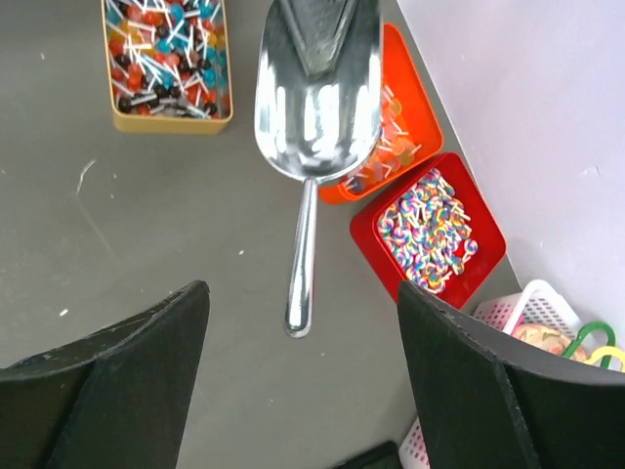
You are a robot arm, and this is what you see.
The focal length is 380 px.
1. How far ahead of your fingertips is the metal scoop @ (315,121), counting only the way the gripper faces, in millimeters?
70 mm
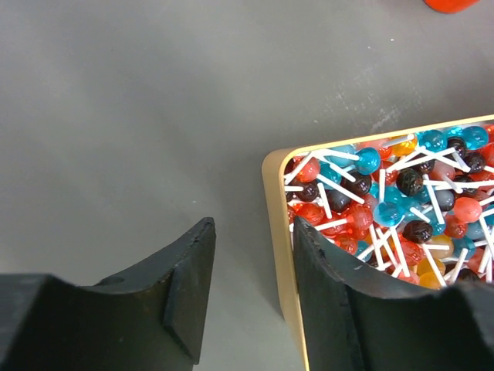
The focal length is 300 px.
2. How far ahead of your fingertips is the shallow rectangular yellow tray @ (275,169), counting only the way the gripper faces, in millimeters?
13 mm
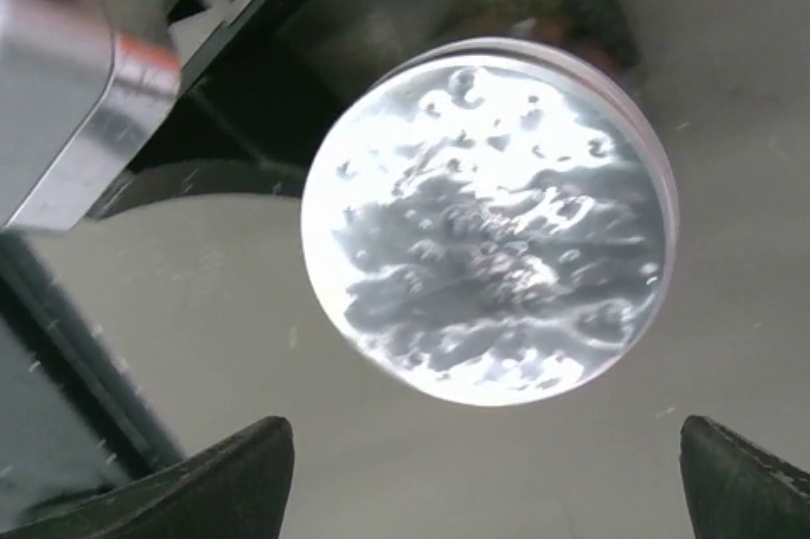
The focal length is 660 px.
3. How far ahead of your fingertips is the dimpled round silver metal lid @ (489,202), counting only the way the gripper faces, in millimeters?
35 mm
